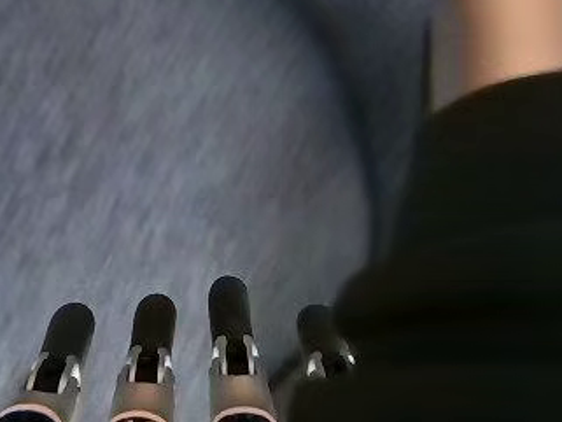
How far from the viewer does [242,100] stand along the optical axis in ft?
1.54

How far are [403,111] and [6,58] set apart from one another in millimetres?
527

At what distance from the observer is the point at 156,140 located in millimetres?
365

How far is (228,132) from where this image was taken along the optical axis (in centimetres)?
44.0

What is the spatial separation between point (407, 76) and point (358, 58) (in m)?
0.07

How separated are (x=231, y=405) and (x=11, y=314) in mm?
219

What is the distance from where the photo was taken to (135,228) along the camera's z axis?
336 mm

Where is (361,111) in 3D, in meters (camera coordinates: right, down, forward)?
(0.102, -0.132, 0.727)

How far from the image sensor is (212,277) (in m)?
0.39

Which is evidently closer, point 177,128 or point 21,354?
point 21,354

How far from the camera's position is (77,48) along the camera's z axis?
327 millimetres

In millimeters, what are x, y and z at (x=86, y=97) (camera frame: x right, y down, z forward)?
(-124, -72, 325)

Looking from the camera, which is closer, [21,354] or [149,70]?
[21,354]

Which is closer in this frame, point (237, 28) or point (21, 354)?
point (21, 354)

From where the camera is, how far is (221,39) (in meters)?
0.47

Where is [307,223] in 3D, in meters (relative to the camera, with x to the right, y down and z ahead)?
(0.023, 0.011, 0.523)

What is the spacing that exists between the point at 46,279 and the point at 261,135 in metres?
0.25

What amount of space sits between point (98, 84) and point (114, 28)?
0.165ft

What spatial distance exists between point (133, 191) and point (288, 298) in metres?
0.18

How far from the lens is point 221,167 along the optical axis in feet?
1.39

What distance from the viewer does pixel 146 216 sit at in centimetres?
34.5
